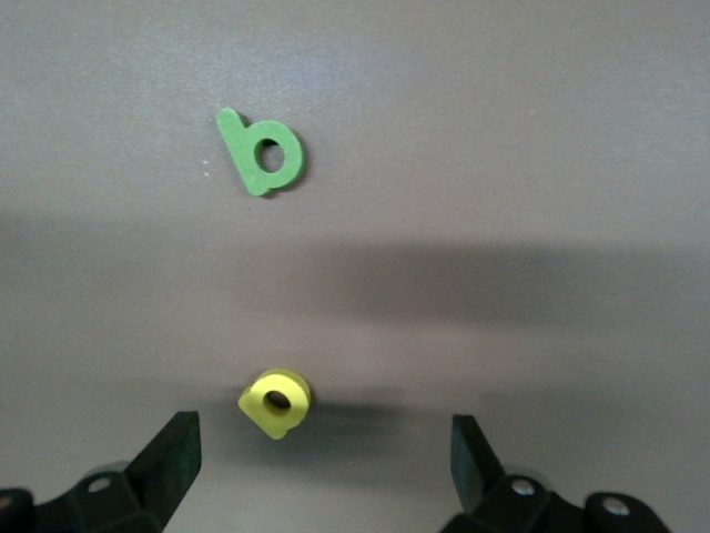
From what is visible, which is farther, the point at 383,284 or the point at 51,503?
the point at 383,284

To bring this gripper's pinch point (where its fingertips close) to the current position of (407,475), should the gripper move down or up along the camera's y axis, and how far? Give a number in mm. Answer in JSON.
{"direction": "down", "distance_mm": 29}

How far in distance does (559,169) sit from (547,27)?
49 mm

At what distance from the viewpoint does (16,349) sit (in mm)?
179

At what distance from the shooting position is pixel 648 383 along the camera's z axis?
0.170m

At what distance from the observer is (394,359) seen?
0.566 ft

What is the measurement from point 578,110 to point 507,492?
0.421 ft

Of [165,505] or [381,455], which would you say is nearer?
[165,505]

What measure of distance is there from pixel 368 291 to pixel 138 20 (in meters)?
0.130

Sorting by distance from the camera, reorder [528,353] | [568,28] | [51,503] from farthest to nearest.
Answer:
[528,353] → [568,28] → [51,503]

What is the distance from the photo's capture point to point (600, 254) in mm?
162

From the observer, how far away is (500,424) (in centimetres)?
17.6

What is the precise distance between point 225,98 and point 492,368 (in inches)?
5.72

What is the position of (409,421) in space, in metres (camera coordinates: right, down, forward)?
(0.022, 0.063, 0.177)

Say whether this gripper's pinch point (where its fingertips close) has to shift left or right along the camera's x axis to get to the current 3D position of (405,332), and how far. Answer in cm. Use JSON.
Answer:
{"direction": "right", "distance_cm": 3.0}

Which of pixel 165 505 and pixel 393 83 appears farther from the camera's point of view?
pixel 393 83

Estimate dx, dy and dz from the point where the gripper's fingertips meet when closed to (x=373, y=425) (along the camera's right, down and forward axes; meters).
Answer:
(0.017, 0.006, 0.015)

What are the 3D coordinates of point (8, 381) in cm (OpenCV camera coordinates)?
(-14.9, 4.8, 18.2)

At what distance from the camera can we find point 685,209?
0.516 ft

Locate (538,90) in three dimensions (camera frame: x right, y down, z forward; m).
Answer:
(0.064, -0.063, 0.152)

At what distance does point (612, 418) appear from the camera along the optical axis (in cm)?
17.4

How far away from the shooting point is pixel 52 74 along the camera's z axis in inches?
6.21

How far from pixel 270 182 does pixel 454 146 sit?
0.223 ft

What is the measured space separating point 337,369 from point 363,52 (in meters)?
0.120

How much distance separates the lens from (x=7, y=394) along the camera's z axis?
183mm

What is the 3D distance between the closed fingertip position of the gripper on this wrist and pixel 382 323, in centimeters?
4.3

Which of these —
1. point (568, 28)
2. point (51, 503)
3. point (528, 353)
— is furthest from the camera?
point (528, 353)
